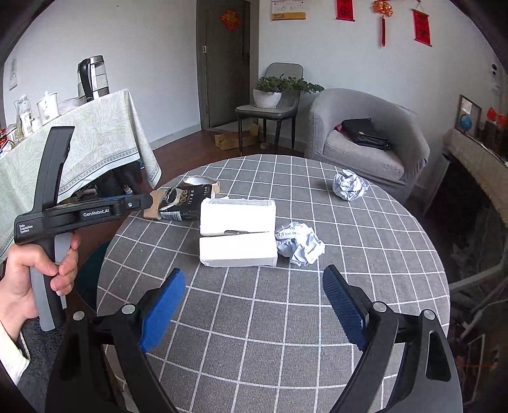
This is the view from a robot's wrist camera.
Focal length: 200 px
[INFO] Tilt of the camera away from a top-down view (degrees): 51 deg
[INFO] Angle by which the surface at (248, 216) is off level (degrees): 47 deg
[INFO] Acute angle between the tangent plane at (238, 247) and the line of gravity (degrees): 59 deg
